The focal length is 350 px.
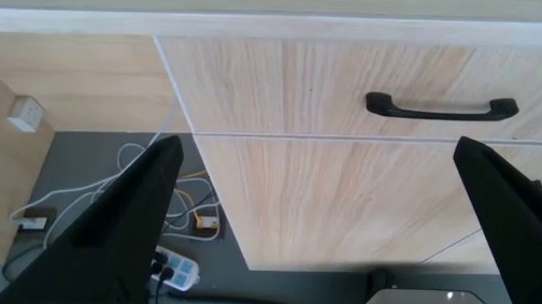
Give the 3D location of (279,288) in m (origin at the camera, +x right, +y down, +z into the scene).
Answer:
(0.023, 0.358, 0.934)

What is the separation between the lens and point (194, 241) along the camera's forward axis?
0.993m

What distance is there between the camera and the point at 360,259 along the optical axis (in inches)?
31.67

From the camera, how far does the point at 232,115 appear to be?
0.322m

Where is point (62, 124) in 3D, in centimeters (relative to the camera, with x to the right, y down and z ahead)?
(-61.2, -8.2, 110.9)

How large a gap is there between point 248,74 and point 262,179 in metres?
0.188

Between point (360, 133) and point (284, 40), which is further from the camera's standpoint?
point (360, 133)

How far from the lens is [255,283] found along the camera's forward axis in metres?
0.943

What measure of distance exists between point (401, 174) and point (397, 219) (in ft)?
0.547

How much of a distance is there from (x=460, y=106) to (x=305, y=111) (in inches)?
5.21

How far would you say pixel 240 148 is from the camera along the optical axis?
372 mm

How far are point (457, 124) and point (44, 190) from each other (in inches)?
42.97

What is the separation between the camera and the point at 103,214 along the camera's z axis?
0.303ft

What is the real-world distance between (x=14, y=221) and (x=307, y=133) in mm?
992

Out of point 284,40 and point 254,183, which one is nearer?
point 284,40

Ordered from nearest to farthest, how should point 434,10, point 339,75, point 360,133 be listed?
point 434,10 → point 339,75 → point 360,133

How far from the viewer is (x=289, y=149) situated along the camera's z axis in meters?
0.372

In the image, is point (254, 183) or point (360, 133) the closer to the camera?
point (360, 133)

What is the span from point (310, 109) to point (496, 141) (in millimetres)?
194

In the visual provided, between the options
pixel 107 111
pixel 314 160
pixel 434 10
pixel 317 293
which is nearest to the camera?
pixel 434 10

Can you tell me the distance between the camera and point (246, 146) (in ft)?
1.212

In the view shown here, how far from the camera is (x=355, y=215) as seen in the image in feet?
1.781

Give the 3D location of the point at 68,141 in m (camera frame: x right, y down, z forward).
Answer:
(-0.602, -0.032, 1.117)
